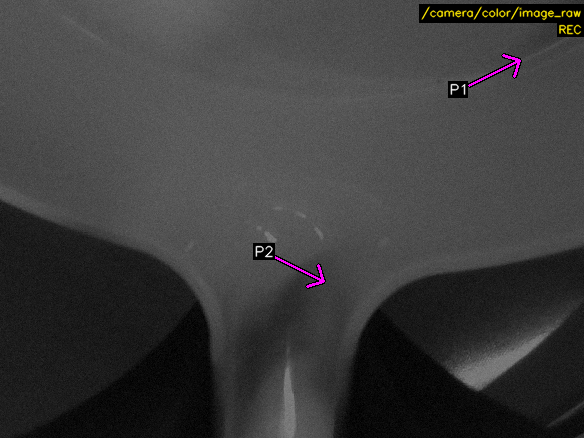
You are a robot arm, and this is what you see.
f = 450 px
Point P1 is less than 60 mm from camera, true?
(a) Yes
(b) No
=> (b)
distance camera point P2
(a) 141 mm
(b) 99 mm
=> (b)
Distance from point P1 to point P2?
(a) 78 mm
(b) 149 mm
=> (a)
